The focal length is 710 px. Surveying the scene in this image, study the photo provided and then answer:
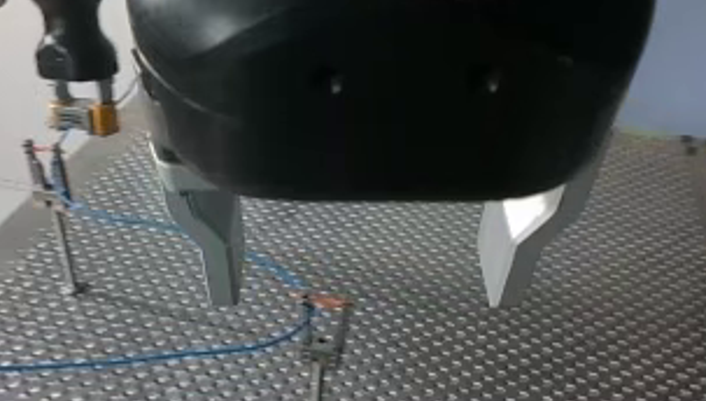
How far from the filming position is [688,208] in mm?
883

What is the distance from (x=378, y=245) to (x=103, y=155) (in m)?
0.388

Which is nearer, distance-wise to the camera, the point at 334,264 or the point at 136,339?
the point at 136,339

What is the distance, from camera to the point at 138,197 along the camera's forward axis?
32.80 inches

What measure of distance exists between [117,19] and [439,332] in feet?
4.106

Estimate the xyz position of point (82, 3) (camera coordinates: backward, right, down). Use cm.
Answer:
(-63.0, -23.9, -17.4)

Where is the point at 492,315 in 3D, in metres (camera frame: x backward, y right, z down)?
(-0.705, 0.138, 0.115)

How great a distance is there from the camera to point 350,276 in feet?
2.430

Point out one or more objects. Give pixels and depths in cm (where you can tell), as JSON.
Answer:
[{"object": "thin blue cable", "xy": [159, 355]}, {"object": "slim metal post", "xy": [318, 381], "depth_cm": 51.1}]

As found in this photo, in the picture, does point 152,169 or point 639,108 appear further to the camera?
point 639,108

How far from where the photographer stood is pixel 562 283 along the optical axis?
752 millimetres

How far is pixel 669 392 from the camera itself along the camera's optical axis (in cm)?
63.9

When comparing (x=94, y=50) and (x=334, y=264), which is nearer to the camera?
(x=94, y=50)

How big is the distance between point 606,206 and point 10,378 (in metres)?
0.682

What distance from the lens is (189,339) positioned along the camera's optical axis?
65.2 centimetres

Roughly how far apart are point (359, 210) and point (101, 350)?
34.0cm

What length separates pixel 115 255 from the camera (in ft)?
2.439

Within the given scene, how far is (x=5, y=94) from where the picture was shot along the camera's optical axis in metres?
1.811
